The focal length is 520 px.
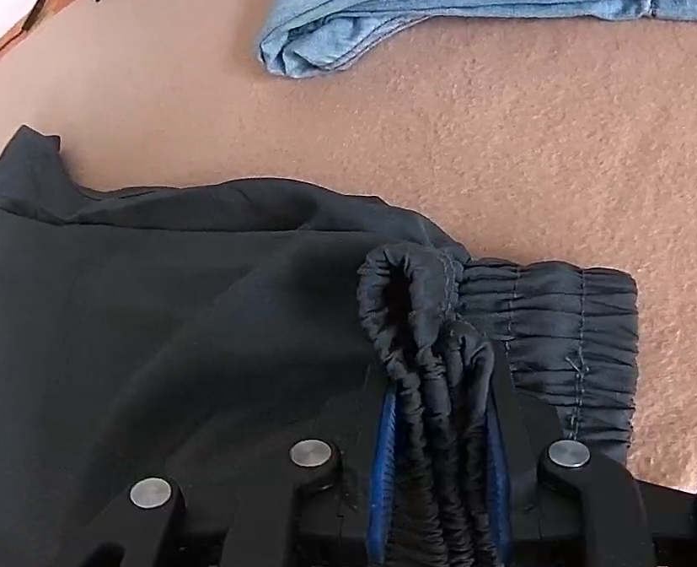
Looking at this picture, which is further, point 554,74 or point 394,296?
point 554,74

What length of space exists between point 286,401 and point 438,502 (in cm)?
6.0

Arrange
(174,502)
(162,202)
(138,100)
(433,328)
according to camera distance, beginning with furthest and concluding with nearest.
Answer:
(138,100), (162,202), (433,328), (174,502)

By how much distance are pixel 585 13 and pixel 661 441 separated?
0.163 m

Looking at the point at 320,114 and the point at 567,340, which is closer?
the point at 567,340

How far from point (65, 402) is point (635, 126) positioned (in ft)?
0.821

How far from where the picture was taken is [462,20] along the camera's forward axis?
20.9 centimetres

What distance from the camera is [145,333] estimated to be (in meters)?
0.179

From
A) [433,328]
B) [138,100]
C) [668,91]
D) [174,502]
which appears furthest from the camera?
[138,100]

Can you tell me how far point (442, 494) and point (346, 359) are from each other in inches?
1.99

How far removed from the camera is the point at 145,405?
162 millimetres

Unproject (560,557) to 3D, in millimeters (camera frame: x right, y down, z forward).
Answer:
(27, 38, 61)

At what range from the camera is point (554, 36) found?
18.5 cm

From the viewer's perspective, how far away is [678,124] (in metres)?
0.152

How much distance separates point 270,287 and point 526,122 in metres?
0.111

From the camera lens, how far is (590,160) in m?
0.164

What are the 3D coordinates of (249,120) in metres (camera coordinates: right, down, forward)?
(-0.051, -0.080, 0.252)

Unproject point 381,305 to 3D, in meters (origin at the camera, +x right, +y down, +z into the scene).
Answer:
(0.006, 0.004, 0.104)

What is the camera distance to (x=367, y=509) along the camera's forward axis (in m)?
0.069

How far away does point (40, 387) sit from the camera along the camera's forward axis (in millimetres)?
210

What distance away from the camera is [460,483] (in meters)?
0.098

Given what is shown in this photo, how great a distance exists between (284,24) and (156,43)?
17.2 cm

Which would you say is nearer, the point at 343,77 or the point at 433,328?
the point at 433,328
